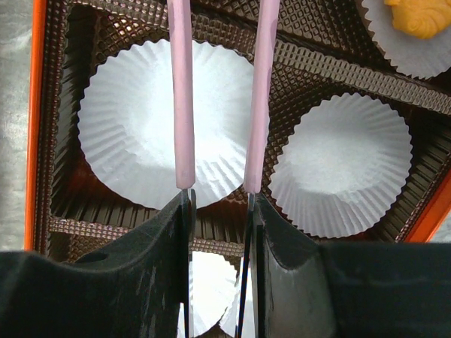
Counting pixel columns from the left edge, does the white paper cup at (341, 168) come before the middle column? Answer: no
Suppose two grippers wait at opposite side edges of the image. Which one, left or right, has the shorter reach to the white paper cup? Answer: right
